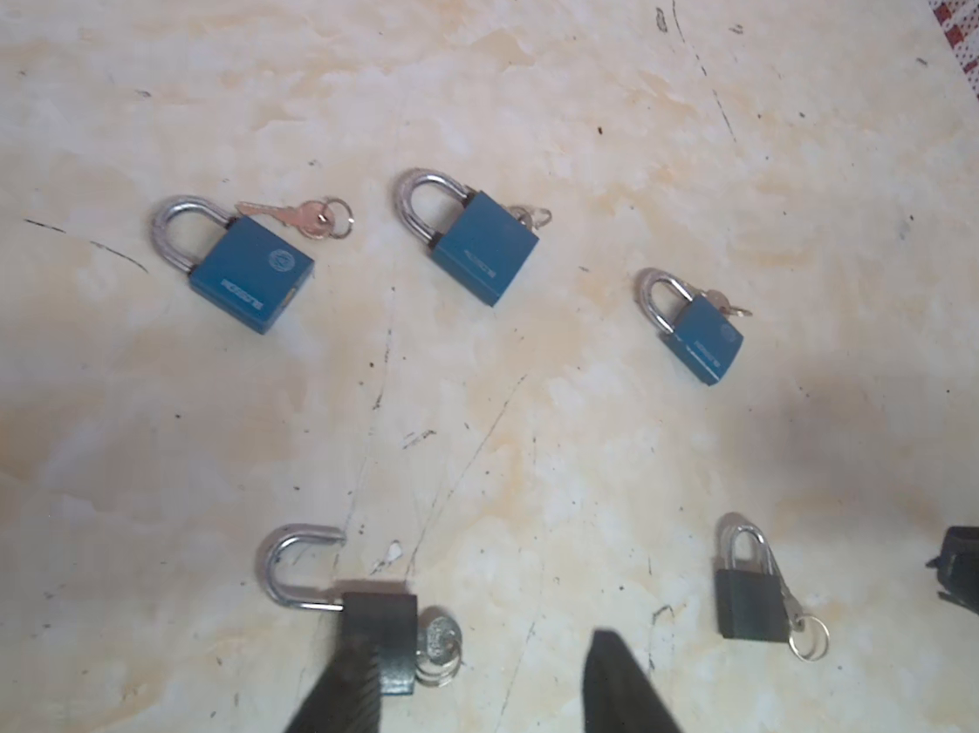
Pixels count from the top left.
direction to move the small blue padlock located at column 488, row 241 to reach the black metal padlock located at column 749, row 590, left or right: right
the on-screen vertical direction for getting the small blue padlock located at column 488, row 241 to the black metal padlock located at column 749, row 590 is down
